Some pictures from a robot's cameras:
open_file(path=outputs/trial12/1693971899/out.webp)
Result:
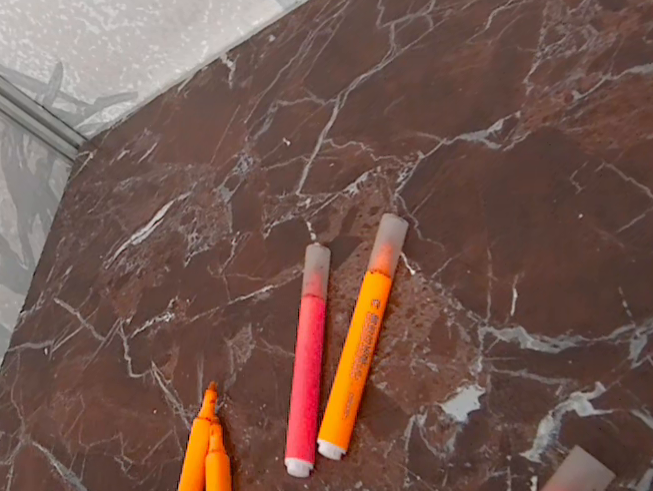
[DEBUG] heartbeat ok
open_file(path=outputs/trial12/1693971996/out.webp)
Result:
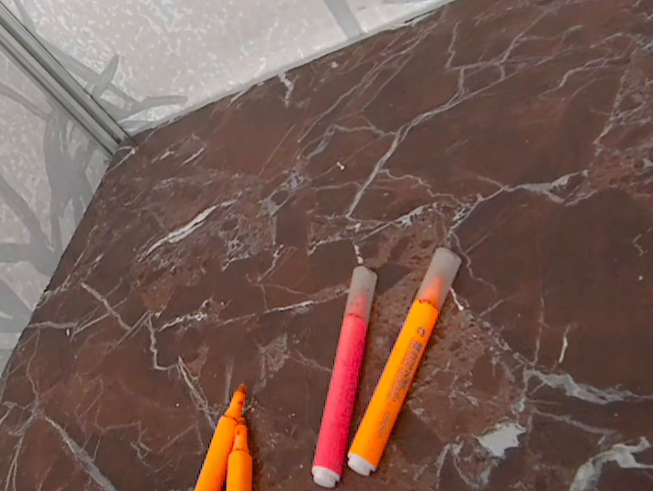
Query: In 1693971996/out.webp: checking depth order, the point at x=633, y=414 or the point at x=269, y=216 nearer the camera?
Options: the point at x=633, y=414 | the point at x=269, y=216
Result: the point at x=633, y=414
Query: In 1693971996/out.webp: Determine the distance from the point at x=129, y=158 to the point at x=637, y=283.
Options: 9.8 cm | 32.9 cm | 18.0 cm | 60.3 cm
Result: 60.3 cm
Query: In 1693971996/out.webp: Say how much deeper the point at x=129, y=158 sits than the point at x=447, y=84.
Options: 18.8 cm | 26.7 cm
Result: 26.7 cm
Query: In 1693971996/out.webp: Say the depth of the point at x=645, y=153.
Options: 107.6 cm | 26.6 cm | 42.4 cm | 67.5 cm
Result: 42.4 cm
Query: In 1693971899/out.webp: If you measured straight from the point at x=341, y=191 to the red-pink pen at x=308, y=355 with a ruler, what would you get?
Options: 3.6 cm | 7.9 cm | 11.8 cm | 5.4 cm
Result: 11.8 cm
